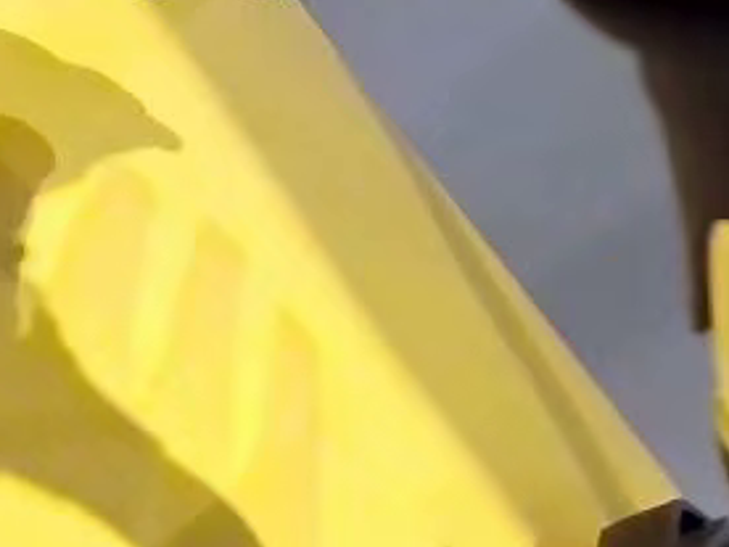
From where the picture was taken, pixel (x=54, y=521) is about 10.0 cm away.
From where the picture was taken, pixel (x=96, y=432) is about 11.4 cm away.
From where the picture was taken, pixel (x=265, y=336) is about 16.8 cm away.
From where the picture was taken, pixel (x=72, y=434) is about 11.0 cm away.
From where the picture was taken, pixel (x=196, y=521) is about 12.1 cm away.
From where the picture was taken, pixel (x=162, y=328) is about 14.1 cm away.
